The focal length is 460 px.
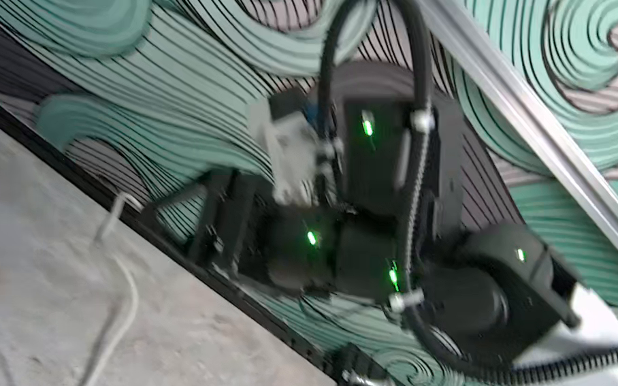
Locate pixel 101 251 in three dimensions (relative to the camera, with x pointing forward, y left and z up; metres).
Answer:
(0.546, 0.232, -0.067)

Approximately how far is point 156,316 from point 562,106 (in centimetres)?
48.2

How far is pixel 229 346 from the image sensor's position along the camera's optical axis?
0.56m

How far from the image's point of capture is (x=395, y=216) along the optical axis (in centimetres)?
26.3

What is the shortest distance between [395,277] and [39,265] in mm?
405

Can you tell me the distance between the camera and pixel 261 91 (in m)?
0.53

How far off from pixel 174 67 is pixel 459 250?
0.41 meters

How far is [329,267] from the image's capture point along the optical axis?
291 millimetres

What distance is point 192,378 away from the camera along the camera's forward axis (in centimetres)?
51.2

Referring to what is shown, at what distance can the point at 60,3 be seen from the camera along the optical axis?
1.811ft

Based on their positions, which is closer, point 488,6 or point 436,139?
point 436,139

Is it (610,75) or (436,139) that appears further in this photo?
(610,75)

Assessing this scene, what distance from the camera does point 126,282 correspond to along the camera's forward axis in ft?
1.77

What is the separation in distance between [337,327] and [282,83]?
1.111ft

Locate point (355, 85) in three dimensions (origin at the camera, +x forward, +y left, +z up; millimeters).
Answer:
(496, -51, 100)

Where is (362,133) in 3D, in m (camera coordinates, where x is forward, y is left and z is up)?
(0.264, -0.031, 0.029)

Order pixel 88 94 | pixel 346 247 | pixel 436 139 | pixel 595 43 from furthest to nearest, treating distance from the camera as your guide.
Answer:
pixel 88 94 → pixel 595 43 → pixel 346 247 → pixel 436 139

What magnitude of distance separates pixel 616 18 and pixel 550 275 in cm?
28.2

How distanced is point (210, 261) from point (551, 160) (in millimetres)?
338

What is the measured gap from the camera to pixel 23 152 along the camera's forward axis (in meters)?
0.56

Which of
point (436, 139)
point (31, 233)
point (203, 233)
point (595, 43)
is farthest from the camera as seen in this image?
point (31, 233)

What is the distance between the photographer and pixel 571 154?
433 millimetres

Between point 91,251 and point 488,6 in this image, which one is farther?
point 91,251
